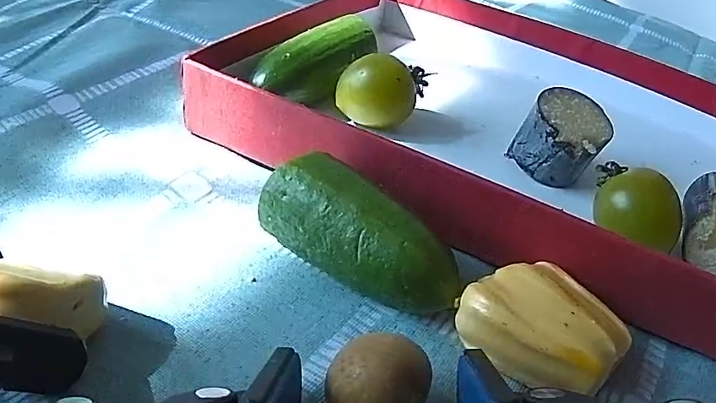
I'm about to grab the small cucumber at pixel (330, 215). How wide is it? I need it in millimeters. About 30 mm
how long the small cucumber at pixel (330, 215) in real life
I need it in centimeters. About 7.0 cm
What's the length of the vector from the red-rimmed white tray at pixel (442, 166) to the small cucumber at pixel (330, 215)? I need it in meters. About 0.042 m
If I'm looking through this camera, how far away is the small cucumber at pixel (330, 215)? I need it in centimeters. About 19.2 cm
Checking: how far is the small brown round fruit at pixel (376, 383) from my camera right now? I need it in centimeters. About 15.1 cm
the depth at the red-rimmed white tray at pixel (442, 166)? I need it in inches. About 8.2 in
